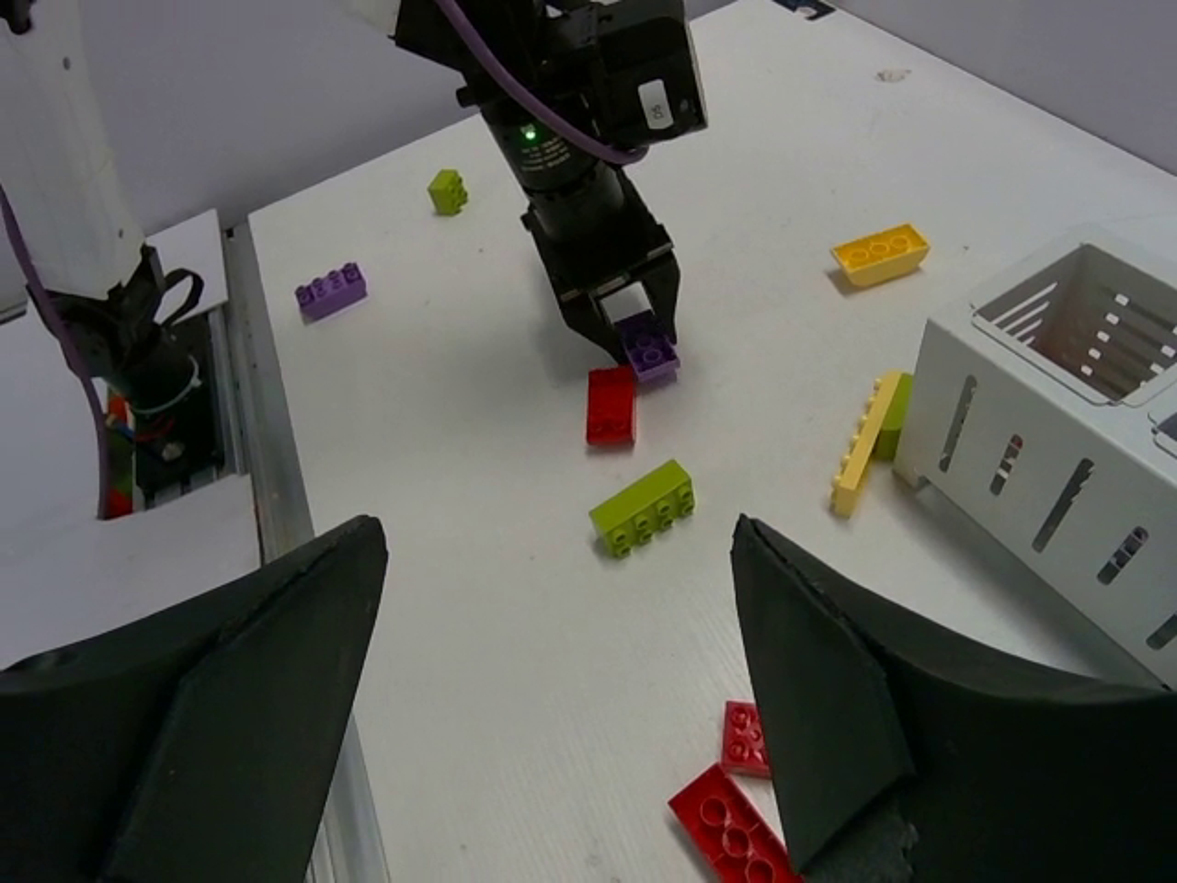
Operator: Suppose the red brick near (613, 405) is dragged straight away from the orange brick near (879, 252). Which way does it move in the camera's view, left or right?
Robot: left
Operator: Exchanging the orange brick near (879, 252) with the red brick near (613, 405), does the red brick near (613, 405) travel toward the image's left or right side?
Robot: right
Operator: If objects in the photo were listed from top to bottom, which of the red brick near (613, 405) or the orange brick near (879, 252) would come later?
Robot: the red brick
